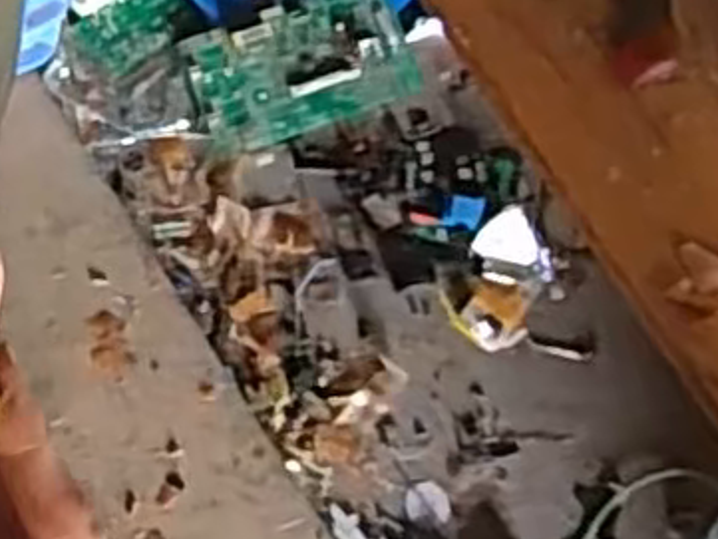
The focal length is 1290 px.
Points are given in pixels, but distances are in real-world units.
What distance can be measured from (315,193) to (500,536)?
31.3cm

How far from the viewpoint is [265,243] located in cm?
110.2

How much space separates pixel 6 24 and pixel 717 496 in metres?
0.807

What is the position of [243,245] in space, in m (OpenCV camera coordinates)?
(-0.098, -0.020, 1.098)

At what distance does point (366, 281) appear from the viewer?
111.9 cm

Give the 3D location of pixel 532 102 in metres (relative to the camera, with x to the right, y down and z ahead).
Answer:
(0.047, -0.048, 0.381)

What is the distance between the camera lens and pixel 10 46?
1.881 feet

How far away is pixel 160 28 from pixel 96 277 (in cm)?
23.0

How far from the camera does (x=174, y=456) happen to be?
1025 mm

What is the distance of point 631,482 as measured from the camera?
1155 millimetres

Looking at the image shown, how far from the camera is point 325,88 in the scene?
3.610 feet

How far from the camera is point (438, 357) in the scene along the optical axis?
1.126 metres

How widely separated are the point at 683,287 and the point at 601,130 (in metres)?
0.048

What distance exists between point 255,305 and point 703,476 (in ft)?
1.282

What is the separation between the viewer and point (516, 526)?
3.664ft

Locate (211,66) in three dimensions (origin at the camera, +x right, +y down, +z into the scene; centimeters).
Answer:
(-12.5, -17.2, 109.1)

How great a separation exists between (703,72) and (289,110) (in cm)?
72.7

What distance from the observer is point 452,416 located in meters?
1.124
